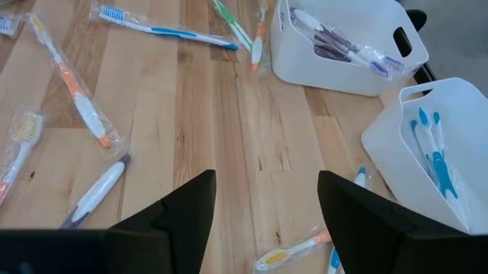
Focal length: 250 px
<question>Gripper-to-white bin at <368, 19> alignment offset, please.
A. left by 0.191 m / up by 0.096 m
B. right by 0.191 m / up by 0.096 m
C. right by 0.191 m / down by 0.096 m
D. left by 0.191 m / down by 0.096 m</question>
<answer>B. right by 0.191 m / up by 0.096 m</answer>
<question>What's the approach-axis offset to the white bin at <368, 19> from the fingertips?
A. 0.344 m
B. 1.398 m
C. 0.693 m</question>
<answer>A. 0.344 m</answer>
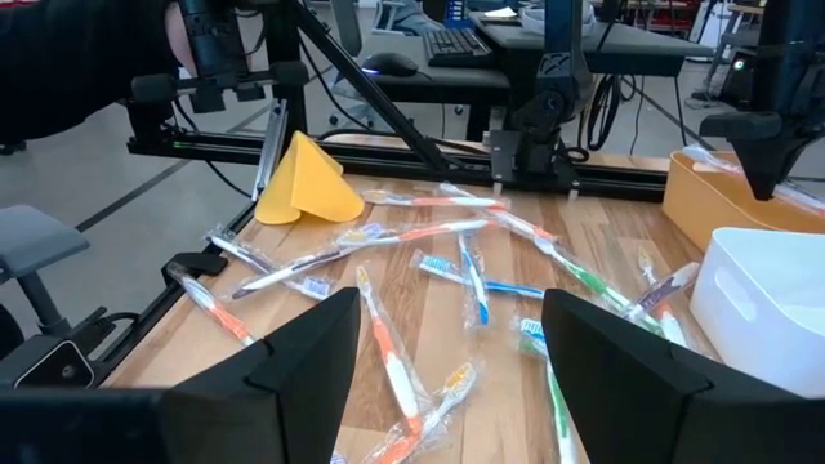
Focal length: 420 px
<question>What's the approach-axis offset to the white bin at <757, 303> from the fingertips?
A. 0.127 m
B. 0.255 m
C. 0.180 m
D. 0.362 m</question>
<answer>C. 0.180 m</answer>
